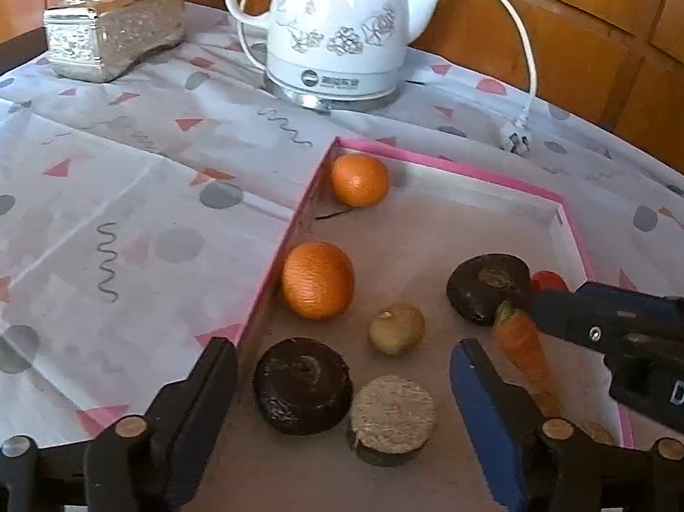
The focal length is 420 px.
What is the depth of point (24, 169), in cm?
27.8
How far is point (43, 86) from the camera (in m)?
0.40
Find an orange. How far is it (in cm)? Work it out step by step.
Position in the image: (317, 270)
Endpoints: (317, 241), (317, 319)
Apparent size = 319 - 241 = 78 px
Real size ≈ 3.8 cm
Distance = focal length · real size / apparent size = 420 · 3.8 / 78 = 20.5 cm
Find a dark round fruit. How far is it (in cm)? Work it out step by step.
Position in the image: (302, 383)
Endpoints: (254, 395), (349, 376)
Apparent size = √((349 - 254)² + (395 - 376)²) = 97 px
Real size ≈ 4.0 cm
Distance = focal length · real size / apparent size = 420 · 4.0 / 97 = 17.3 cm
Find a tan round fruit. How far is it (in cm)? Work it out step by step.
Position in the image: (396, 328)
Endpoints: (370, 342), (423, 315)
Apparent size = √((423 - 370)² + (342 - 315)²) = 59 px
Real size ≈ 2.9 cm
Distance = focal length · real size / apparent size = 420 · 2.9 / 59 = 20.6 cm
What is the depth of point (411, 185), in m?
0.32
